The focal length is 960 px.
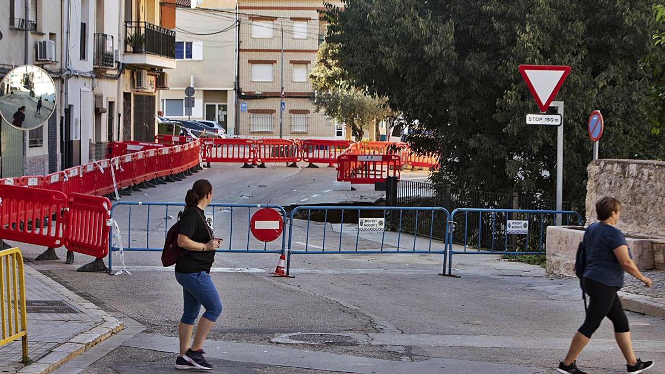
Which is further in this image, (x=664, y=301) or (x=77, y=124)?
(x=77, y=124)

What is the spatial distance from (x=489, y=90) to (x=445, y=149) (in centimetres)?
196

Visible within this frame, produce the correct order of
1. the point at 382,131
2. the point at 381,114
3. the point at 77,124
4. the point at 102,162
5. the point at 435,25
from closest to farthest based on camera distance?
the point at 435,25
the point at 102,162
the point at 77,124
the point at 381,114
the point at 382,131

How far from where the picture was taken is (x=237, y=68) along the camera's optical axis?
68750 millimetres

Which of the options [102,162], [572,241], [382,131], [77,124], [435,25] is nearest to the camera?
[572,241]

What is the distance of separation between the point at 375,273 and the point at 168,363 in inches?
255

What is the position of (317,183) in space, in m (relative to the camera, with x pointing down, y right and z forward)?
(-0.12, -0.49, 30.84)

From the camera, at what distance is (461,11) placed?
1891cm

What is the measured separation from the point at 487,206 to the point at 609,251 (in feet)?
33.9

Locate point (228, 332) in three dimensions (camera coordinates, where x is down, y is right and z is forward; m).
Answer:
(1.45, -1.04, 9.62)

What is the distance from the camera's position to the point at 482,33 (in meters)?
18.9

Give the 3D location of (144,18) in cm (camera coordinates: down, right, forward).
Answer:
(-691, -769, 3953)

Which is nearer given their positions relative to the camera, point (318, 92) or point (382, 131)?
point (318, 92)

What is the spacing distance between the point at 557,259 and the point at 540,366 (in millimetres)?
5904

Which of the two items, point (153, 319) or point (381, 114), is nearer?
point (153, 319)

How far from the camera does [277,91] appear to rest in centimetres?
6925

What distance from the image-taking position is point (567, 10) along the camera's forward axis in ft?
58.9

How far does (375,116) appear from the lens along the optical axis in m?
49.7

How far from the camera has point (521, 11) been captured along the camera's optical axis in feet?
58.4

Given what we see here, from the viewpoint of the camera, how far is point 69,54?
94.8ft

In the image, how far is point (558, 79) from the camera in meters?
13.3

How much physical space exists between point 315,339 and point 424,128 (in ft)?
41.7

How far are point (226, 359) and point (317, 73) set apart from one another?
4247 centimetres
